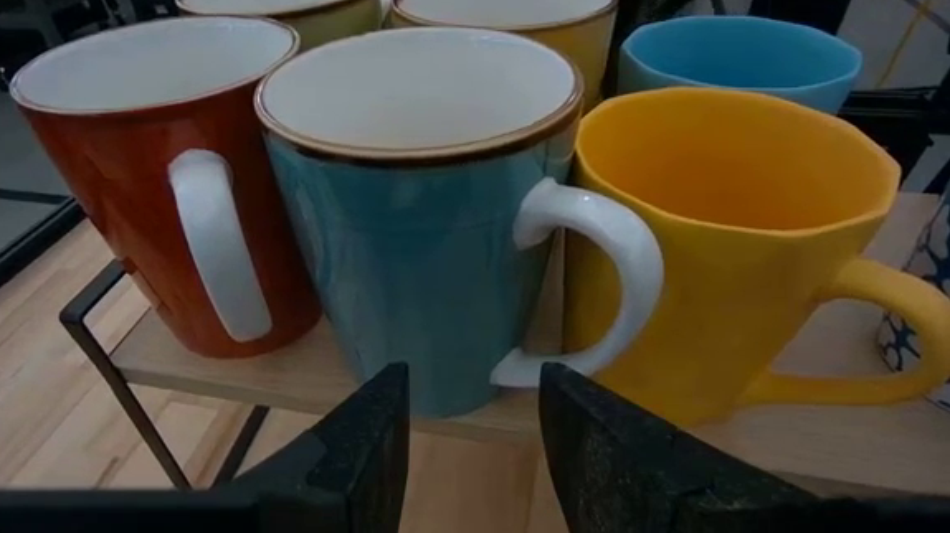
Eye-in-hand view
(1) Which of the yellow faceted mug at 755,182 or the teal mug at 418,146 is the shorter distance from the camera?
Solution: teal mug
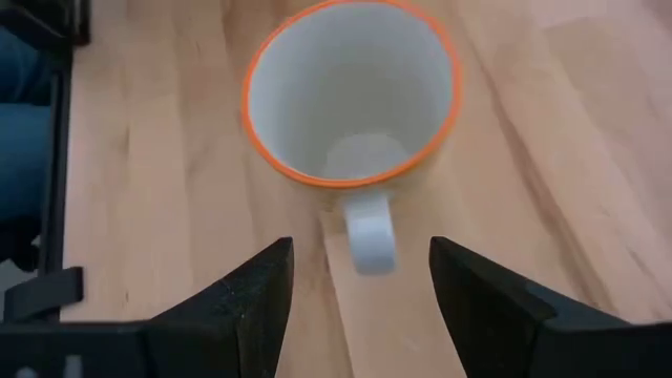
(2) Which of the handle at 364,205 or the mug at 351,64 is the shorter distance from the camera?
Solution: handle
